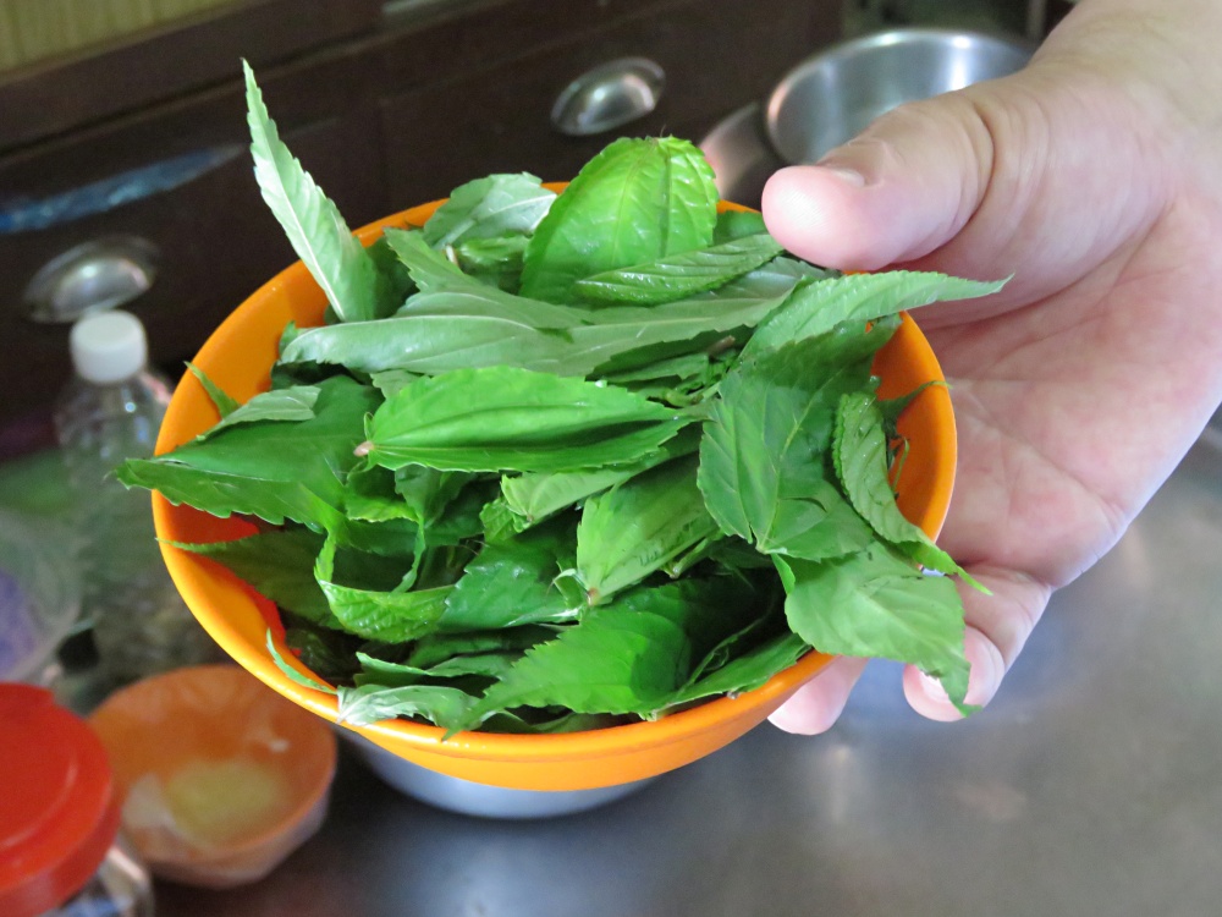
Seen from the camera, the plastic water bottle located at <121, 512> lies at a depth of 75 centimeters.
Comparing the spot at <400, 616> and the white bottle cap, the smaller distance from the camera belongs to the spot at <400, 616>.
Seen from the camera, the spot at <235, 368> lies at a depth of 55 centimeters.
